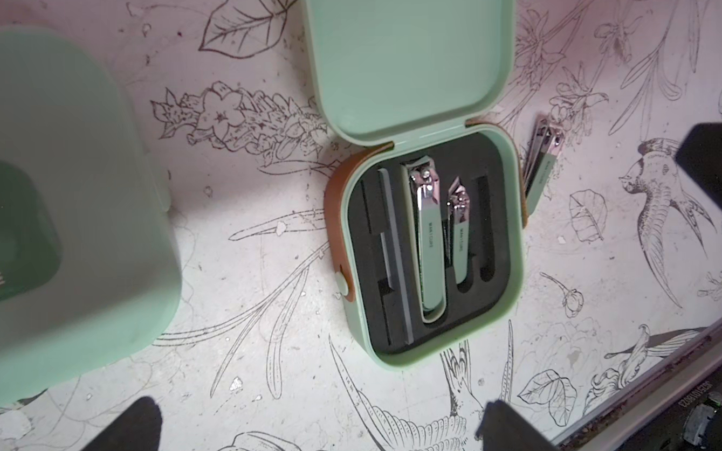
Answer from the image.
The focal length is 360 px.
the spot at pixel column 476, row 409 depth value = 25.4 centimetres.
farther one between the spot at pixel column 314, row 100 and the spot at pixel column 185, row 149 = The spot at pixel column 314, row 100.
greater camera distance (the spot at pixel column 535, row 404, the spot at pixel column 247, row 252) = The spot at pixel column 535, row 404.
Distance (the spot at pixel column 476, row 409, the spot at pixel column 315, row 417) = 11.7 centimetres.
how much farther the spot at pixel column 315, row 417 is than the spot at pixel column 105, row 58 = 7.1 centimetres.
